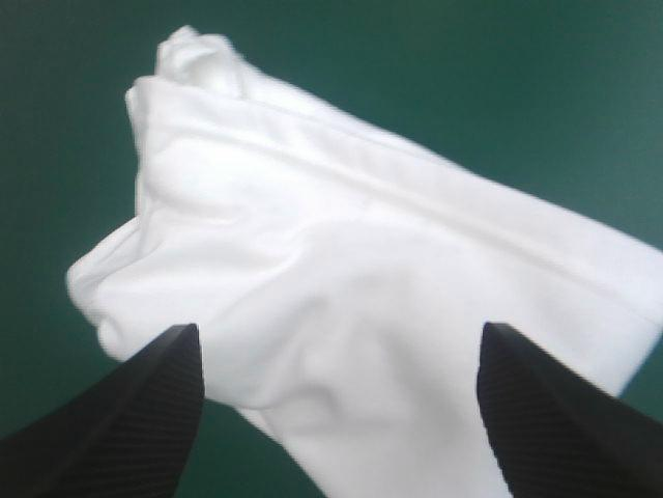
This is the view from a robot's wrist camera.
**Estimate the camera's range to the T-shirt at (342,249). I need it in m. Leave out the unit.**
0.253

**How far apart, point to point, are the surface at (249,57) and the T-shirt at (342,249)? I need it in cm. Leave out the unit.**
13.2

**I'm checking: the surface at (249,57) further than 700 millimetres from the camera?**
no

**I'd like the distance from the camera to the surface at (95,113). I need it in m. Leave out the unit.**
0.365

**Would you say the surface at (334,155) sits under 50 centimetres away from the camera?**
yes

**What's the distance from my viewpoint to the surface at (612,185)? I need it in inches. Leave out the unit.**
8.0

